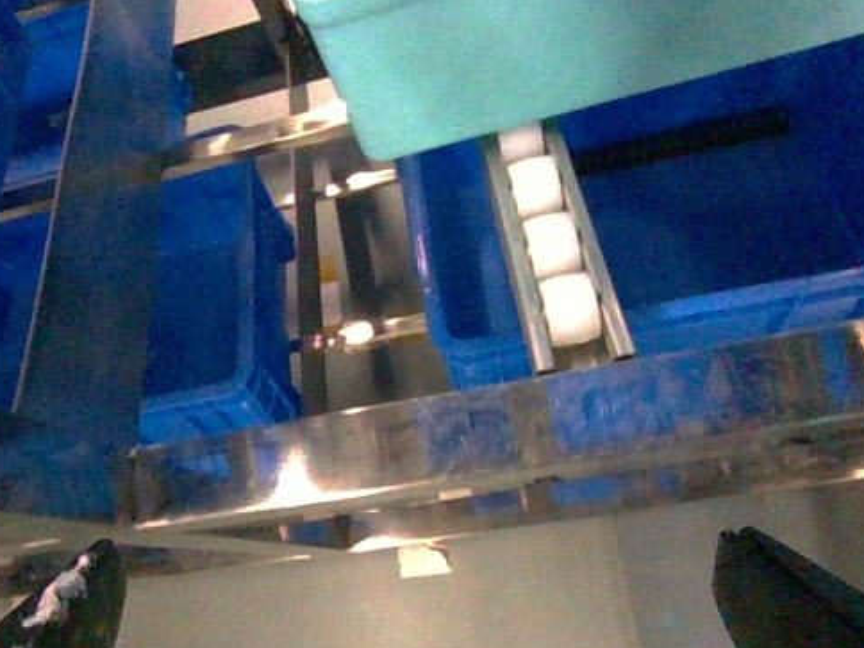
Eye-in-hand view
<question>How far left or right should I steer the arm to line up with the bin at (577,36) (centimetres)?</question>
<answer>Roughly 8.2cm right.</answer>
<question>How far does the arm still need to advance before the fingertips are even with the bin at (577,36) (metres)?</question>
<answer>Roughly 0.250m.</answer>
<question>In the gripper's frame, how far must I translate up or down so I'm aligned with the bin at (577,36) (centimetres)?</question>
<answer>Move the gripper 4.9cm up.</answer>
